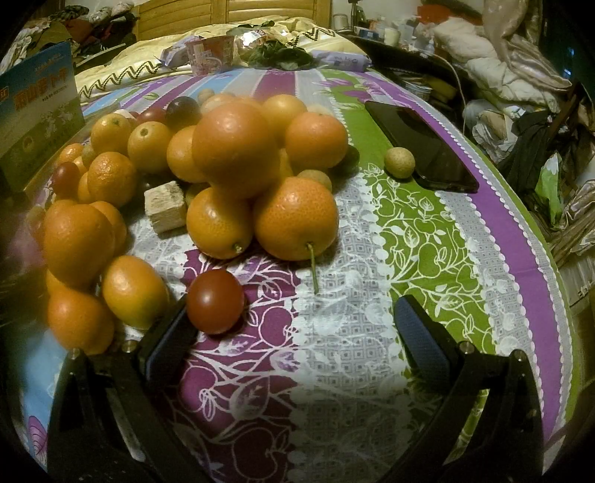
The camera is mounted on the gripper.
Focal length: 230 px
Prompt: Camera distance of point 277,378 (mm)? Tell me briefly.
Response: From the lens, point 277,378 is about 79 mm away.

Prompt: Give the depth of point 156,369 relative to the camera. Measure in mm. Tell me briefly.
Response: Along the camera's viewing axis, point 156,369 is 60 mm out.

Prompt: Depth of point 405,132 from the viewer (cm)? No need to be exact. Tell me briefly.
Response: The camera is separated from point 405,132 by 20 cm.

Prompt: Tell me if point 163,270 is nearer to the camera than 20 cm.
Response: yes

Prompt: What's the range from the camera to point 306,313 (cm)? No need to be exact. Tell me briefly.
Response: From the lens, point 306,313 is about 10 cm away.

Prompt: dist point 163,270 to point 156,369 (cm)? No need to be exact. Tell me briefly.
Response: Measured point to point, point 163,270 and point 156,369 are 6 cm apart.

